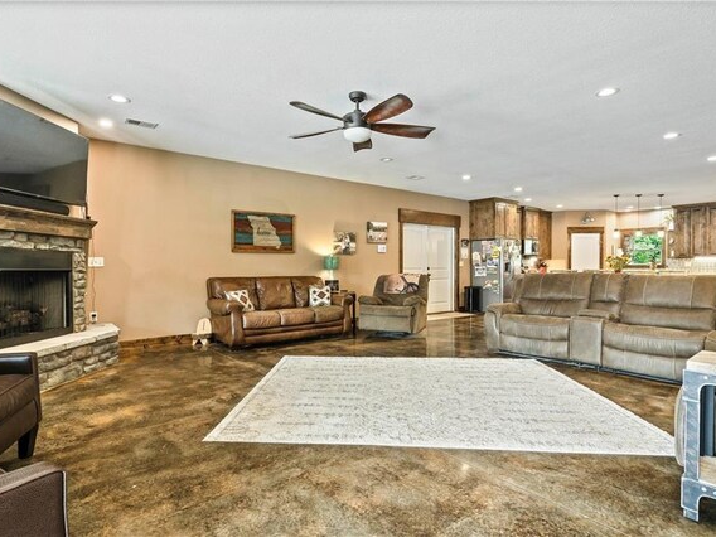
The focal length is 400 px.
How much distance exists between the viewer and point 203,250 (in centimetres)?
580

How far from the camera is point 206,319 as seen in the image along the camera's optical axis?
5625 mm

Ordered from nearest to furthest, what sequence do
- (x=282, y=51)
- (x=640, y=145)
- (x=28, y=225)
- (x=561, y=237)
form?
(x=282, y=51)
(x=28, y=225)
(x=640, y=145)
(x=561, y=237)

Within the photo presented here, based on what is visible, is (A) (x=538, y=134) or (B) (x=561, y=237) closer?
(A) (x=538, y=134)

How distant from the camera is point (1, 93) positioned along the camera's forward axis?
11.3 feet

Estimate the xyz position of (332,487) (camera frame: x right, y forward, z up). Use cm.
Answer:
(-13, 201, -111)

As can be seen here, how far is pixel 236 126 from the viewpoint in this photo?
174 inches

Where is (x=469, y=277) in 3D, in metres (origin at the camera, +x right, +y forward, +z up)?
(2.66, 9.54, -0.23)

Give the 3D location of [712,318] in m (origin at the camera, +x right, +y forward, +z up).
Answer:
(3.49, 3.99, -0.49)

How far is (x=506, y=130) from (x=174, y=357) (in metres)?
4.75

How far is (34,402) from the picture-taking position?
89.2 inches

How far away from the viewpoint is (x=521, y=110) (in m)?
3.96

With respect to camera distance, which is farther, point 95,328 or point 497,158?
point 497,158

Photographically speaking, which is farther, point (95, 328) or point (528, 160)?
point (528, 160)

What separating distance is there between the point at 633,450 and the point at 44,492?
2901 millimetres

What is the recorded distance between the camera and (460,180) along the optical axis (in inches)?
287

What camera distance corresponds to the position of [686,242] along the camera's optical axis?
974cm

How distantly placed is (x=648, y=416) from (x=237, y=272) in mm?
5219

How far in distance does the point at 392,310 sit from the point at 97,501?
15.0ft

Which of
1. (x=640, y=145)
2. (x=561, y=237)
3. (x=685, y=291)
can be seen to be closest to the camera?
(x=685, y=291)

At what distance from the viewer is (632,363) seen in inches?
158

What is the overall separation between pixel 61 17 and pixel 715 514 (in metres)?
4.44

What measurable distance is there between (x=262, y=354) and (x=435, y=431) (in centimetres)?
286
